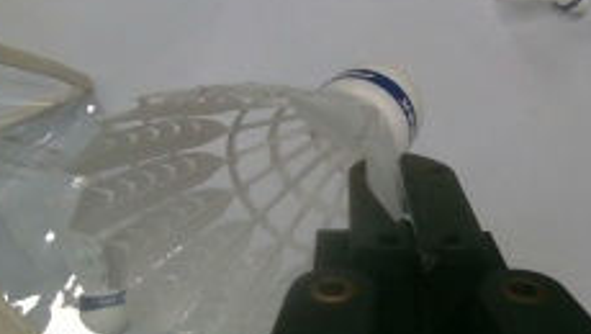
how far away is the point at (55, 271) from the camera in this shot
Options: 0.506 meters | 0.329 meters
-> 0.329 meters
How much farther away does the point at (453, 93) sit than the point at (366, 301)?
Options: 0.337 meters | 0.715 meters | 0.159 meters
-> 0.337 meters
Seen from the camera, which is farther off, the point at (420, 283) or the point at (492, 211)?
Options: the point at (492, 211) | the point at (420, 283)
-> the point at (492, 211)
Say the depth of the point at (486, 3).
Options: 0.440 meters | 0.625 meters
-> 0.440 meters
